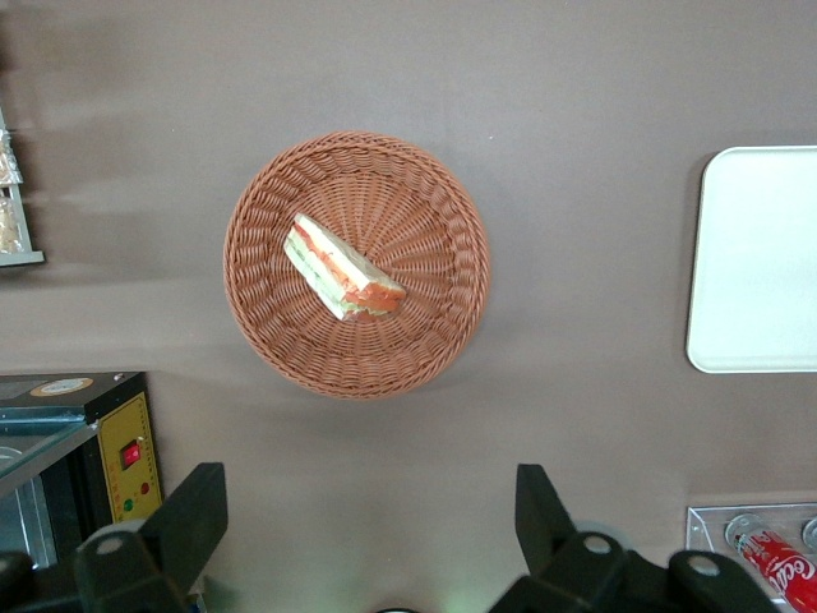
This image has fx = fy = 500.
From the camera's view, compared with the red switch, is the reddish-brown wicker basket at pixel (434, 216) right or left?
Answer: right
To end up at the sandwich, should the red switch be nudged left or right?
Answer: right
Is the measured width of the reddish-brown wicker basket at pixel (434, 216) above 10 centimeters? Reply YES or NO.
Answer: YES
